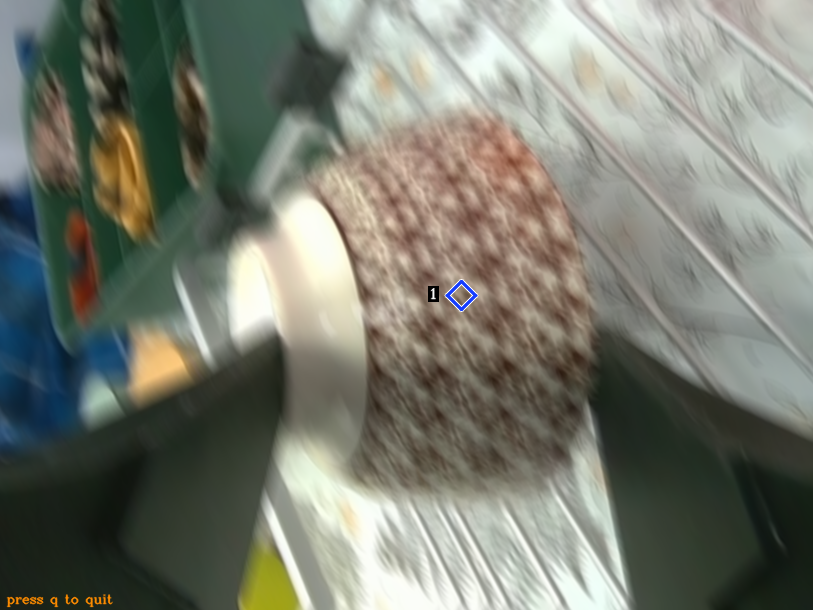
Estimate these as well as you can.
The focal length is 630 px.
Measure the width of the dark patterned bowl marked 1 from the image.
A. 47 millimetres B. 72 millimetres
B. 72 millimetres

